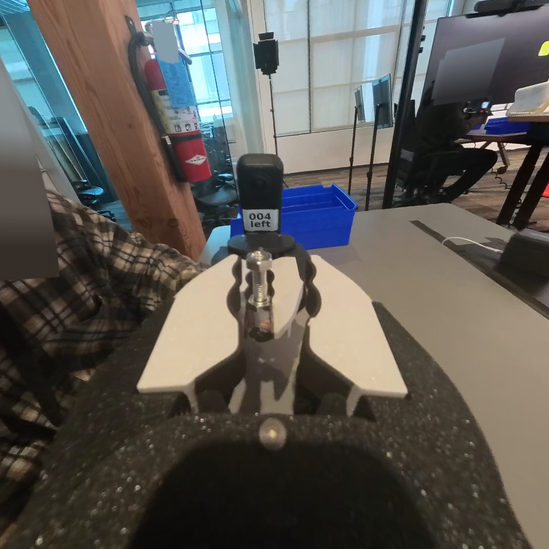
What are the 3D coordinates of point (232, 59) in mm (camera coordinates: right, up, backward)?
(-674, 3415, -3656)

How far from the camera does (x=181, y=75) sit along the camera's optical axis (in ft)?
1.978

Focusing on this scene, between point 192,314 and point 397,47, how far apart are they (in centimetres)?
594.7

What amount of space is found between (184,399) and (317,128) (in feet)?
17.782

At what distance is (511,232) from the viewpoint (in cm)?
53.9

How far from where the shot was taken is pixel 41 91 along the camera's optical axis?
325.1 cm

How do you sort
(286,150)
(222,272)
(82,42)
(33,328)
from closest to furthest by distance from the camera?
(222,272) → (33,328) → (82,42) → (286,150)

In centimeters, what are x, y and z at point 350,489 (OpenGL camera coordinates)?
(1.4, -3.9, -4.2)

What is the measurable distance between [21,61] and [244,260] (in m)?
5.228

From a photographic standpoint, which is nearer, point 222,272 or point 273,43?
point 222,272

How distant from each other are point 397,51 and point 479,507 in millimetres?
5966

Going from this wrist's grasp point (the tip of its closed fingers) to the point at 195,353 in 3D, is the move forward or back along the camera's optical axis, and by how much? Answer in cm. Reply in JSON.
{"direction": "back", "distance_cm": 7.3}

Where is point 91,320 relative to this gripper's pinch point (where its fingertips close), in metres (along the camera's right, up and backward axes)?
(-0.242, -0.071, -0.161)

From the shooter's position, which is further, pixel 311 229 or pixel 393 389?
pixel 311 229

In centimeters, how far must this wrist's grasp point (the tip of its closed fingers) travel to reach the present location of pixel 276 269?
5.7

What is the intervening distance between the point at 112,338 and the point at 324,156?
523.3cm

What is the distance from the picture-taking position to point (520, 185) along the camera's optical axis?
76.56 inches

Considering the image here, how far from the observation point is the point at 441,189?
7.539ft

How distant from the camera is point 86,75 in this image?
0.563m

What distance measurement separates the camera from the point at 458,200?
2796 millimetres

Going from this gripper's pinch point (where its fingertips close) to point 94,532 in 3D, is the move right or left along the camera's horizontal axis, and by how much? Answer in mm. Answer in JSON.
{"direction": "left", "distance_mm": 29}

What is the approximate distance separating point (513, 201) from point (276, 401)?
111.02 inches

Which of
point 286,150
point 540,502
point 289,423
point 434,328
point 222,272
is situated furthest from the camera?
point 286,150

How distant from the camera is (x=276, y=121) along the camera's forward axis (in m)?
4.475

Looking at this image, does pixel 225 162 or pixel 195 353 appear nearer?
pixel 195 353

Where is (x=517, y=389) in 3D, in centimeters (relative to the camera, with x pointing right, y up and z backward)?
(26.9, -12.7, -25.5)

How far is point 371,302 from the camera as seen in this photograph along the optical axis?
0.093 meters
